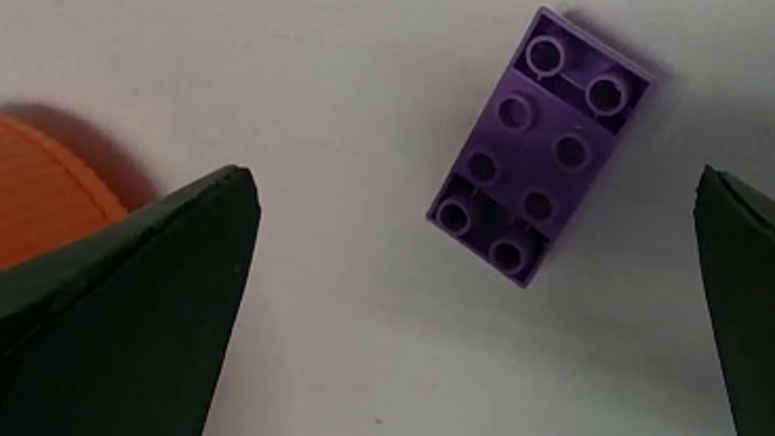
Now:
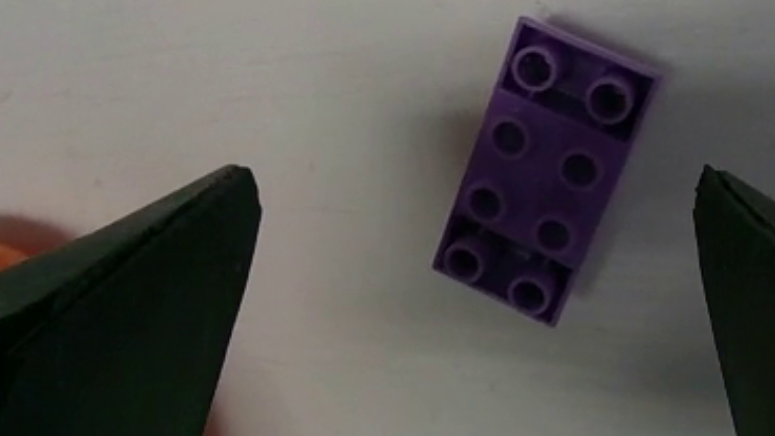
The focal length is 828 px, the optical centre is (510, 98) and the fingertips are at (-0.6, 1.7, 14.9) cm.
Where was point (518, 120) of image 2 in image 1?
[523, 99]
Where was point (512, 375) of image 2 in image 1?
[481, 326]
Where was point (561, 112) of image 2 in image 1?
[562, 98]
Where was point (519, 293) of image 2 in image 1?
[499, 253]
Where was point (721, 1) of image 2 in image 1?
[723, 22]
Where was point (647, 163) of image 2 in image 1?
[632, 156]
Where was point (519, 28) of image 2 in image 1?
[537, 17]
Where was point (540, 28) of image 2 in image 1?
[556, 20]
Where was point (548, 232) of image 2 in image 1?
[533, 203]
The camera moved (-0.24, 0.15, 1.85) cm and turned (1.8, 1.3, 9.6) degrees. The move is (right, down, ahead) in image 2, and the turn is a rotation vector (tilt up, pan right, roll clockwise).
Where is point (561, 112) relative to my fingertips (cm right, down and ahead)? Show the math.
Match in image 1: (562, 98)
Lens distortion: small
Without the rotation = (562, 98) rotated by (-1.8, -1.3, -9.6) degrees = (545, 117)
Shift in x = 545 − 561 = -16 px
Pixels from centre = 545 − 510 = 35 px
Depth = (focal length × move right − pixels from centre × move ahead) ÷ shift = (828 × (-0.24) − 35 × 1.85) ÷ (-16) = (-198.72 − 64.75) ÷ (-16) = -263.47 ÷ (-16) = 16.5 cm
Right of the camera = (x − centre x) × depth ÷ focal length = (561 − 510) × 16.5 ÷ 828 = 1.0 cm
Down from the camera = (y − centre y) × depth ÷ focal length = (112 − 98) × 16.5 ÷ 828 = 0.3 cm
From the fingertips = (right, down, depth) − fingertips = (1.0, 0.3, 16.5) − (-0.6, 1.7, 14.9) = (1.6, -1.4, 1.6) cm
Between the fingers? no
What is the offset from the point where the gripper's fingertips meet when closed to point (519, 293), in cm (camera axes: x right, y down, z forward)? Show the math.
Match in image 1: (499, 253)
Lens distortion: small
Without the rotation = (499, 253) rotated by (-1.8, -1.3, -9.6) degrees = (509, 281)
Shift in y = 281 − 293 = -12 px
Pixels from centre = 281 − 98 = 183 px
Depth = (focal length × move down − pixels from centre × move ahead) ÷ shift = (828 × 0.15 − 183 × 1.85) ÷ (-12) = (124.2 − 338.55) ÷ (-12) = -214.35 ÷ (-12) = 17.9 cm
Right of the camera = (x − centre x) × depth ÷ focal length = (519 − 510) × 17.9 ÷ 828 = 0.2 cm
Down from the camera = (y − centre y) × depth ÷ focal length = (293 − 98) × 17.9 ÷ 828 = 4.2 cm
From the fingertips = (right, down, depth) − fingertips = (0.2, 4.2, 17.9) − (-0.6, 1.7, 14.9) = (0.8, 2.5, 3.0) cm
Between the fingers? no
